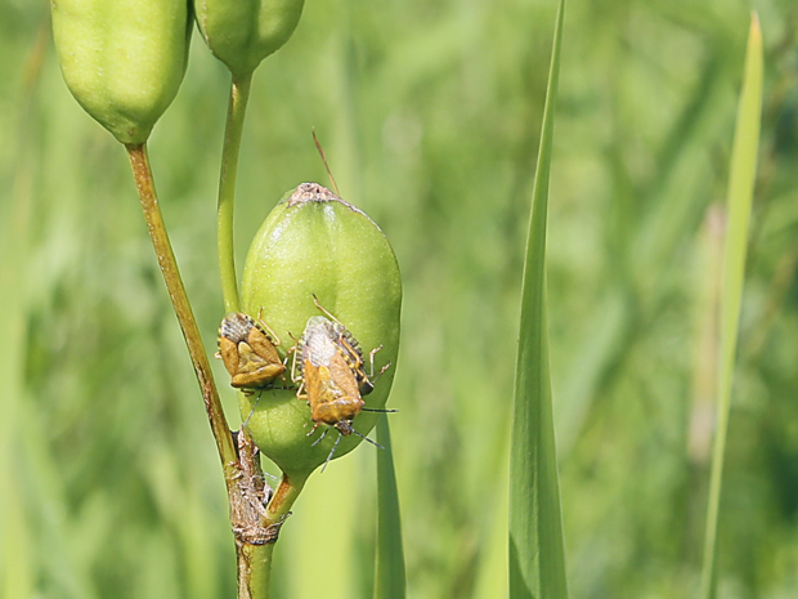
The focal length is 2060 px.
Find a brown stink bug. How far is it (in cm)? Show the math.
Location: (332, 372)
Edge pixels: (319, 316), (343, 434)
Span in the image = √((343 - 319)² + (434 - 316)²) = 120 px
True span ≈ 1.3 cm
Distance from the camera = focal length × true span / span in the image = 2060 × 1.3 / 120 = 22.3 cm
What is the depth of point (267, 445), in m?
0.221
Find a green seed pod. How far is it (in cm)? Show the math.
Location: (321, 325)
Edge pixels: (314, 469), (324, 187)
Span in the image = √((324 - 314)² + (469 - 187)²) = 282 px
True span ≈ 2.9 cm
Distance from the camera = focal length × true span / span in the image = 2060 × 2.9 / 282 = 21.2 cm
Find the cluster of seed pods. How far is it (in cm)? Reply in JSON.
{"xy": [137, 75], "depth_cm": 22.3}
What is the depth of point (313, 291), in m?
0.214
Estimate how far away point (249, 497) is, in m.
0.224
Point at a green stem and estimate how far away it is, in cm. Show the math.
Location: (184, 308)
Edge pixels: (133, 146), (234, 474)
Span in the image = √((234 - 133)² + (474 - 146)²) = 343 px
True span ≈ 3.7 cm
Distance from the camera = focal length × true span / span in the image = 2060 × 3.7 / 343 = 22.2 cm
